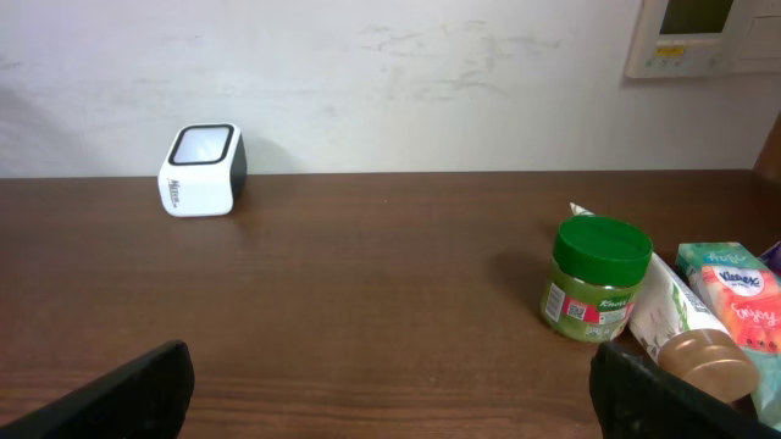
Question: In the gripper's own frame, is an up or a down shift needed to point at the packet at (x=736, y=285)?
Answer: Down

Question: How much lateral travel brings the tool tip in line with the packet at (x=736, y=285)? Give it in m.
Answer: Right: 0.283 metres

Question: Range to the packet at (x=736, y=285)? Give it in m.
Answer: 0.319 metres

